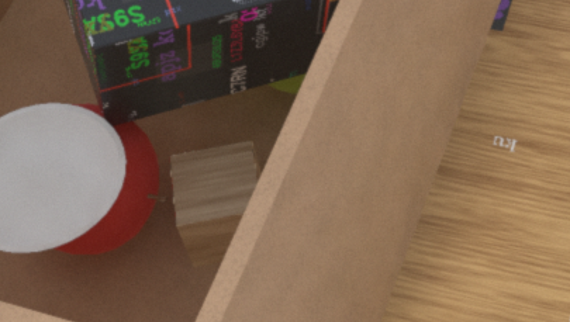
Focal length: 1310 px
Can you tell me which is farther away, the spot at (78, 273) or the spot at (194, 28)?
spot at (78, 273)

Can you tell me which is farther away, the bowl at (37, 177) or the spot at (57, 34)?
spot at (57, 34)

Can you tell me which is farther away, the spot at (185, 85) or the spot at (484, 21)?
spot at (484, 21)

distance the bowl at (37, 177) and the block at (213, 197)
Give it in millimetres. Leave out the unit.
89

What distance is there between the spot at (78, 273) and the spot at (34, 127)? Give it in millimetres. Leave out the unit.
94

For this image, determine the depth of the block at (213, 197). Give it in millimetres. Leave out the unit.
681

